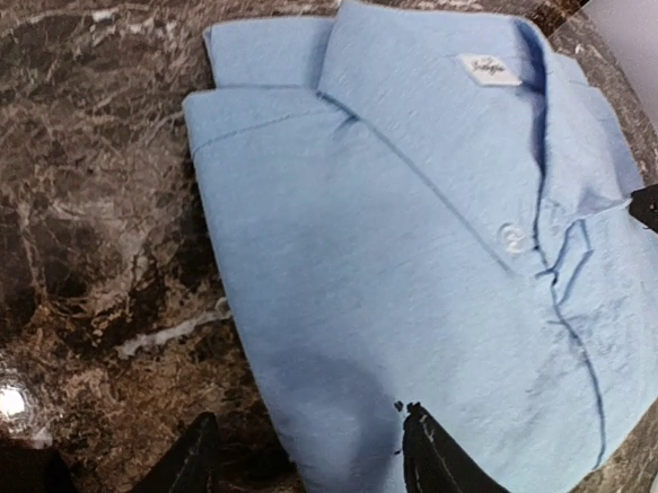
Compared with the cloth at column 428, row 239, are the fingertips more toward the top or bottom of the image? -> The fingertips are nearer the bottom of the image than the cloth at column 428, row 239.
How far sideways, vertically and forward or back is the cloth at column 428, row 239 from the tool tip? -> Should be 0.04m to the right, 0.03m up and 0.05m forward.
